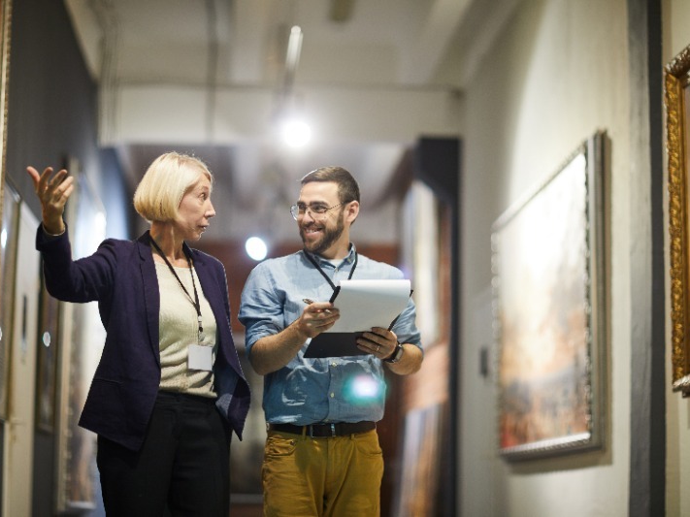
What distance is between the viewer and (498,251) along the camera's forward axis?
7412 mm

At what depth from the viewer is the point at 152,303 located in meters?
3.04

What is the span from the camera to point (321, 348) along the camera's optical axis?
124 inches

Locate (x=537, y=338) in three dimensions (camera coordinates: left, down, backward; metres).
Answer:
(-1.11, 0.46, -6.28)

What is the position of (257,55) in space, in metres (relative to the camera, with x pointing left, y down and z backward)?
(0.68, -1.59, -8.54)

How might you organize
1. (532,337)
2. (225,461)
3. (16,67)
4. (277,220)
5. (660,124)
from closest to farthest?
(225,461) < (660,124) < (16,67) < (532,337) < (277,220)

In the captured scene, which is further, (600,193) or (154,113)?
(154,113)

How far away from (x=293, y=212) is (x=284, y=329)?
412mm

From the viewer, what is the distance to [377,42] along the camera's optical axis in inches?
351

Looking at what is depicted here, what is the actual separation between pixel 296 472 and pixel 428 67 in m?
5.83

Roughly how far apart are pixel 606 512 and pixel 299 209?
2.49 metres

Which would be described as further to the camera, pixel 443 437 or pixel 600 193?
pixel 443 437

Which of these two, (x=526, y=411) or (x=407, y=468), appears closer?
(x=526, y=411)

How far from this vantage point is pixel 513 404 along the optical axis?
6.78m

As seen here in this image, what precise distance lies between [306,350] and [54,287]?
751 mm

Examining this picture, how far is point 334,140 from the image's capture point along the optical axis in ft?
28.8

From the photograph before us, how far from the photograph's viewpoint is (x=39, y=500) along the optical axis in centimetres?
623

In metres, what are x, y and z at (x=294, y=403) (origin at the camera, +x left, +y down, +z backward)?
(0.15, 0.44, -3.27)

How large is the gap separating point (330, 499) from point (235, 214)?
9231mm

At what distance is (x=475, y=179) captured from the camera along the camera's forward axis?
836 centimetres

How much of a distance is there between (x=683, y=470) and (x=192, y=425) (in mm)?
2096

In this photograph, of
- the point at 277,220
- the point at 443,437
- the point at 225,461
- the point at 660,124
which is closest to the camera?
the point at 225,461

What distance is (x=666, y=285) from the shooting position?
4.35m
